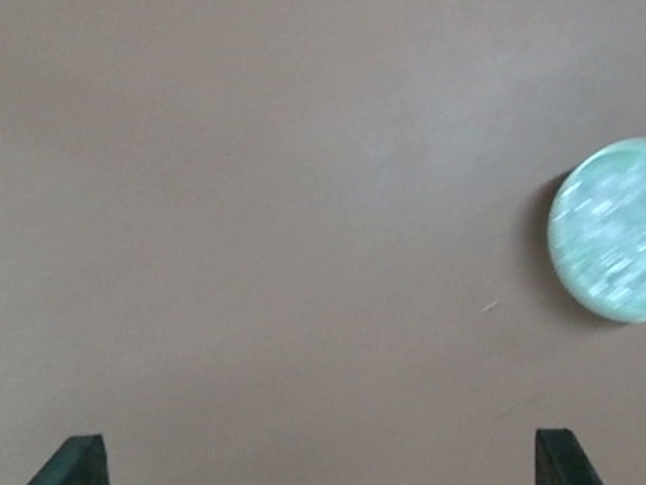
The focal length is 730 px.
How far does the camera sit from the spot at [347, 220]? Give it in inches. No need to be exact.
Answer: 23in.
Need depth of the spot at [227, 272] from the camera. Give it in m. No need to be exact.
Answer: 0.59m.
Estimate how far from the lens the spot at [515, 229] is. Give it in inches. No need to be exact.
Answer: 23in.
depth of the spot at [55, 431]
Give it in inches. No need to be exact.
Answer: 23in.
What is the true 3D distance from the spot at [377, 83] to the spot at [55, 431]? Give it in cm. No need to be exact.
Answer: 37cm.
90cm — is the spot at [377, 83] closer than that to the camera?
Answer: Yes.
